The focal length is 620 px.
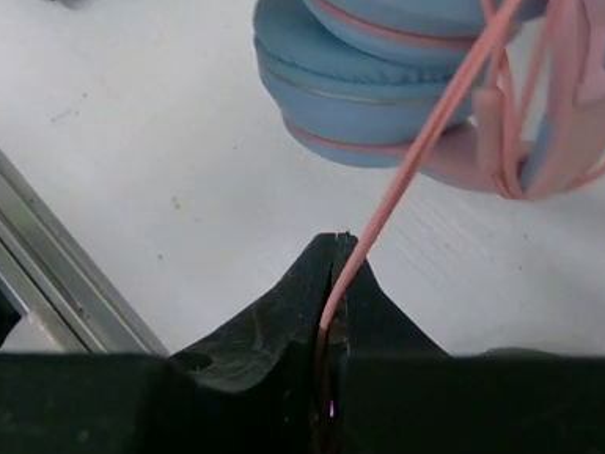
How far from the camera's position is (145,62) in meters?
0.448

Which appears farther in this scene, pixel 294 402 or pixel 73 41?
pixel 73 41

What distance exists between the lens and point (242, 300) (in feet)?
1.385

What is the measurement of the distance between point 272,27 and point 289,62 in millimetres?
14

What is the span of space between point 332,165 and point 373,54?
220mm

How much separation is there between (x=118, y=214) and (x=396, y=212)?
214 millimetres

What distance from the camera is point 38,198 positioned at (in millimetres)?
504

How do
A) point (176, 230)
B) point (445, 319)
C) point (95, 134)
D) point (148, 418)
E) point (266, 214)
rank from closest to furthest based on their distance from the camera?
point (148, 418), point (445, 319), point (266, 214), point (176, 230), point (95, 134)

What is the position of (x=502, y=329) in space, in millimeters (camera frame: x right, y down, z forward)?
(112, 57, 344)

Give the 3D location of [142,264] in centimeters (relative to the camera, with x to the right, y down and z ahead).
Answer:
(-11.4, 2.6, 45.9)

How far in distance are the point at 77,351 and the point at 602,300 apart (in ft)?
1.224

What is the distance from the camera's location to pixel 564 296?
12.90 inches

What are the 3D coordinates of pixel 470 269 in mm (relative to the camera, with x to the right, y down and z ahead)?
(96, 24, 350)

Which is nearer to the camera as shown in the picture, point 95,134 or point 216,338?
point 216,338

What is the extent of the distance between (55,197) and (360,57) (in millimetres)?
385

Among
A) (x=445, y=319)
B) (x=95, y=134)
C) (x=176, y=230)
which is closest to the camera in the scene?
(x=445, y=319)

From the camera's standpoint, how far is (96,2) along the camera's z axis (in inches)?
18.32

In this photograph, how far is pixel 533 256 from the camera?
1.095ft

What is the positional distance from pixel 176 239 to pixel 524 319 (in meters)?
0.239

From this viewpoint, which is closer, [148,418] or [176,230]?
[148,418]

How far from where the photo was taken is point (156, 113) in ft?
1.464

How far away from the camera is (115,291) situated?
473mm

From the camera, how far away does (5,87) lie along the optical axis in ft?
1.685
